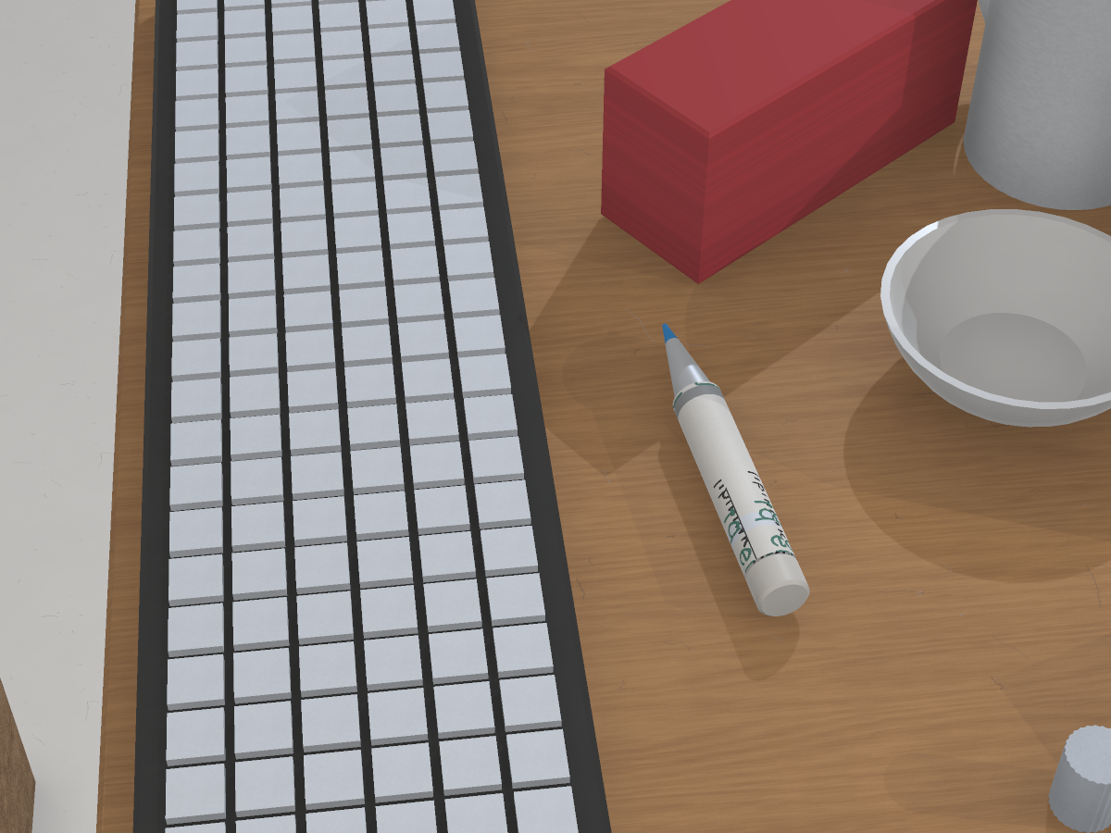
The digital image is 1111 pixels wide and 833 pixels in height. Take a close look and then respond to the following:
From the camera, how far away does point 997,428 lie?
26.14 inches

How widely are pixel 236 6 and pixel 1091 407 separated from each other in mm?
382

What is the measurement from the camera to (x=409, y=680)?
571 millimetres

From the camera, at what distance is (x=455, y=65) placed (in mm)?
774

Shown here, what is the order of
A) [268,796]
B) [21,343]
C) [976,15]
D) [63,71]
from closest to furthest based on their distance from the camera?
[268,796], [976,15], [21,343], [63,71]

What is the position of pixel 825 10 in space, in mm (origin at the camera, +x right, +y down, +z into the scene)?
(97, -146, 711)

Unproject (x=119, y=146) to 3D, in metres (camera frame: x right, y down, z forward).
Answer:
(-0.407, -0.252, 1.853)

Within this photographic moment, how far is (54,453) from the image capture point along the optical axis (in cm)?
158.5

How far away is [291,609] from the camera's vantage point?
59.3 centimetres

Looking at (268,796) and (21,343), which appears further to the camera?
(21,343)

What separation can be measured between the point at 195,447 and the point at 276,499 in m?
0.034

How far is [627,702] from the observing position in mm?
587

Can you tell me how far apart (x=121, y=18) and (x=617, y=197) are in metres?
1.389

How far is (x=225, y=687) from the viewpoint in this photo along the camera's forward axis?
573mm

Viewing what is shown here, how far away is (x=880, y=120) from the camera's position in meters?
0.735

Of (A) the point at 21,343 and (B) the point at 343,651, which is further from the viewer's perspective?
(A) the point at 21,343
